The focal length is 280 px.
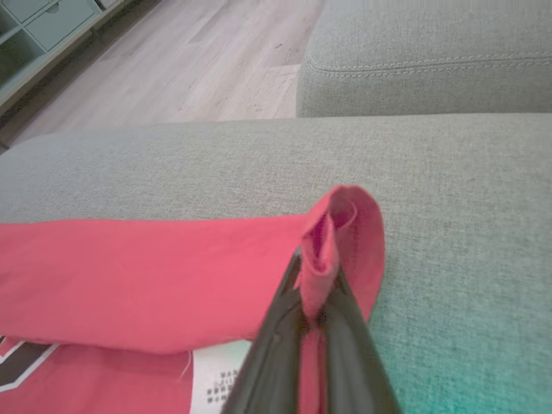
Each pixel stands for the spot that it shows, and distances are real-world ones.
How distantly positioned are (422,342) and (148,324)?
10.7 centimetres

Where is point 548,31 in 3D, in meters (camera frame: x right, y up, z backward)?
(0.231, 0.152, -0.216)

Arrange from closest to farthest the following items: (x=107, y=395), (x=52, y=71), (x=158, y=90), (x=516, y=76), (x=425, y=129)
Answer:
(x=107, y=395) < (x=425, y=129) < (x=516, y=76) < (x=158, y=90) < (x=52, y=71)

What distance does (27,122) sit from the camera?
1.683 metres

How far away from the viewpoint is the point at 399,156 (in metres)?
0.158

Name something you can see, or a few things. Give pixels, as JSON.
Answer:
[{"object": "long red band", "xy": [115, 276]}]

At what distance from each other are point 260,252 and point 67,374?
10.1 centimetres

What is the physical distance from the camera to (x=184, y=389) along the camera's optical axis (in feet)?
0.337

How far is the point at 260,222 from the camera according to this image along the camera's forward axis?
0.447 feet

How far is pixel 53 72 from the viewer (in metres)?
1.959

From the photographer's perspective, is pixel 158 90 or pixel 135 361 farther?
pixel 158 90

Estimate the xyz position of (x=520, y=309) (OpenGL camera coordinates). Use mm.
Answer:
(85, -35, -85)

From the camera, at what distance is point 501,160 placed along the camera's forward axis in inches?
5.17

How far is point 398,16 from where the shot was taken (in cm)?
29.0

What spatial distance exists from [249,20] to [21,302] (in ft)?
5.135

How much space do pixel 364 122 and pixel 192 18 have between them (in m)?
1.903

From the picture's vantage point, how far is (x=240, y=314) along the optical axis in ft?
0.353

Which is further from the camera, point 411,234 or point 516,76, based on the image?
point 516,76
